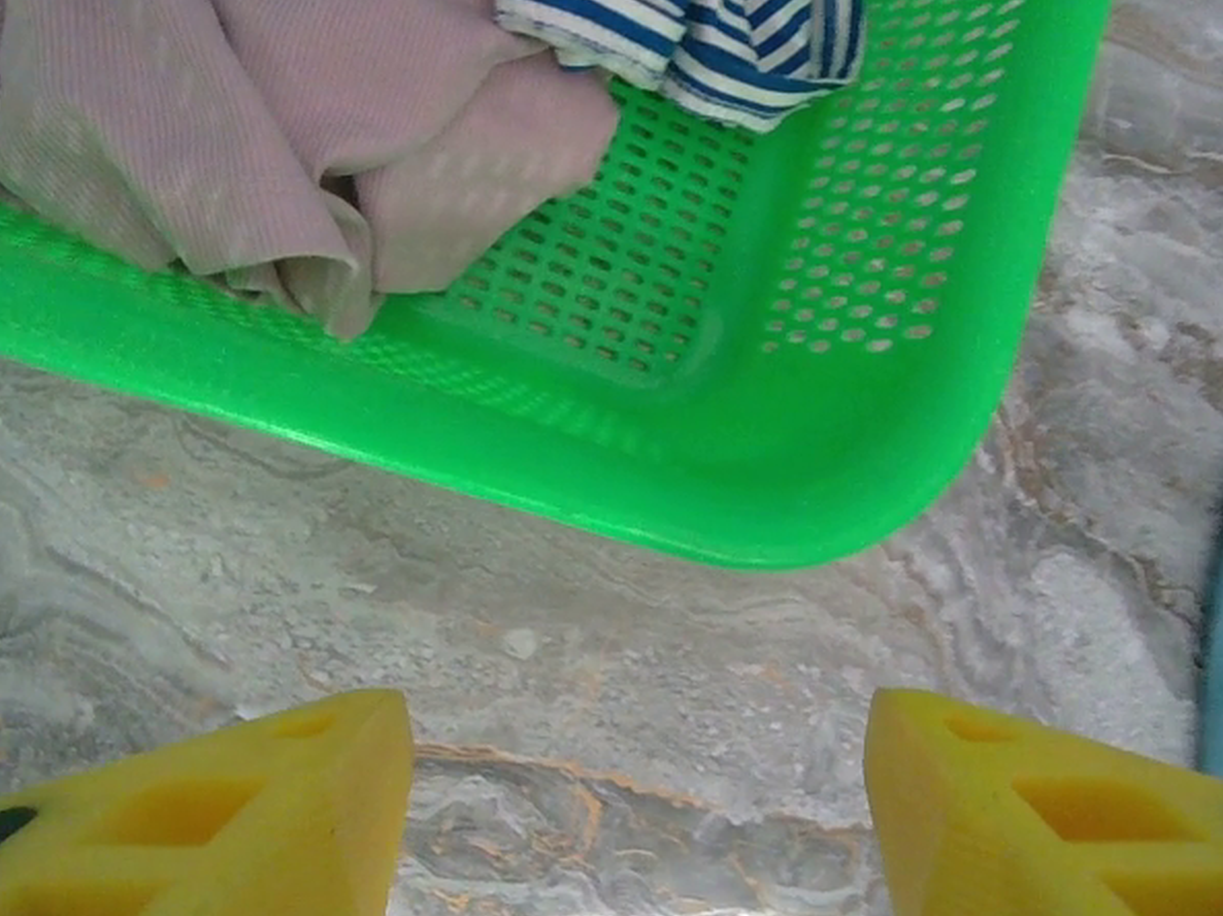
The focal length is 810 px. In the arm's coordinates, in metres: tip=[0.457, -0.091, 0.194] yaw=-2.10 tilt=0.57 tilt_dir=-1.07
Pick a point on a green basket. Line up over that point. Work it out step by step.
Green basket: pixel (737, 355)
Going straight down, the gripper lands at: (467, 560)
Gap right in the image ≈ 0.087 m
Gap up in the image ≈ 0.066 m
Image right, in the arm's axes = (cos(yaw), sin(yaw)) = (cos(-2.10), sin(-2.10)) = (-0.505, -0.863)
Image up, in the arm's axes = (-sin(yaw), cos(yaw)) = (0.863, -0.505)
Move = gap right × image right + gap up × image up = 0.087 × (-0.505, -0.863) + 0.066 × (0.863, -0.505) = (0.013, -0.108) m
Goal = tip + move = (0.457, -0.091) + (0.013, -0.108) = (0.470, -0.199) m
Distance to move = √(0.013² + (-0.108)²) = 0.109 m
Lined up to begin with (within 0.02 m)? 0.109 ≥ 0.02, so no
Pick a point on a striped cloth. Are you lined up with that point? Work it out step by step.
Striped cloth: pixel (737, 25)
Going straight down, the gripper lands at: (467, 560)
Gap right in the image ≈ 0.074 m
Gap up in the image ≈ 0.161 m
Image right, in the arm's axes = (cos(yaw), sin(yaw)) = (cos(-2.10), sin(-2.10)) = (-0.505, -0.863)
Image up, in the arm's axes = (-sin(yaw), cos(yaw)) = (0.863, -0.505)
Move = gap right × image right + gap up × image up = 0.074 × (-0.505, -0.863) + 0.161 × (0.863, -0.505) = (0.102, -0.145) m
Goal = tip + move = (0.457, -0.091) + (0.102, -0.145) = (0.559, -0.236) m
Distance to move = √(0.102² + (-0.145)²) = 0.177 m
Lined up (within 0.02 m)? 0.177 ≥ 0.02, so no
